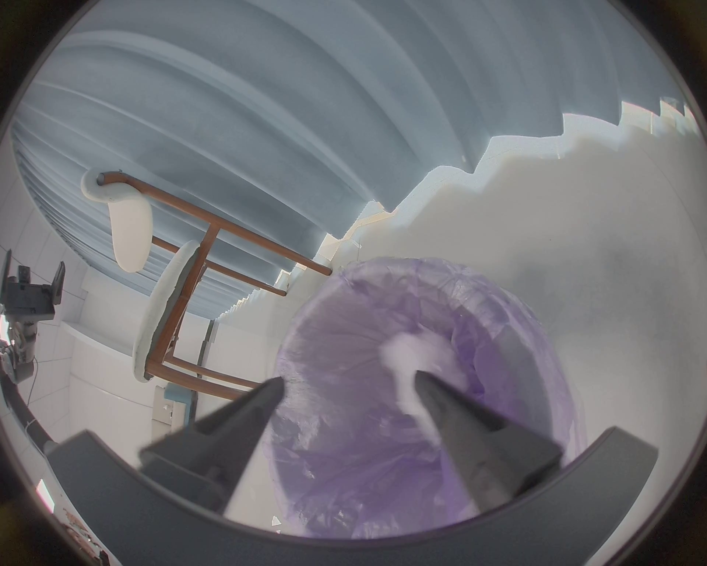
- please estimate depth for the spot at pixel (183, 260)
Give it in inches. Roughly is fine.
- 13 inches
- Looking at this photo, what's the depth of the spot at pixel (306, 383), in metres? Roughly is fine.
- 0.19 metres
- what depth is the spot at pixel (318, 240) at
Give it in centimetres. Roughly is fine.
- 70 centimetres
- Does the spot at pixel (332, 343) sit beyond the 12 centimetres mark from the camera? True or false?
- true
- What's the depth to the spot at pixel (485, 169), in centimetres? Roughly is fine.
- 35 centimetres
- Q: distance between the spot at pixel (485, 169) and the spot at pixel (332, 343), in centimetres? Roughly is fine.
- 49 centimetres
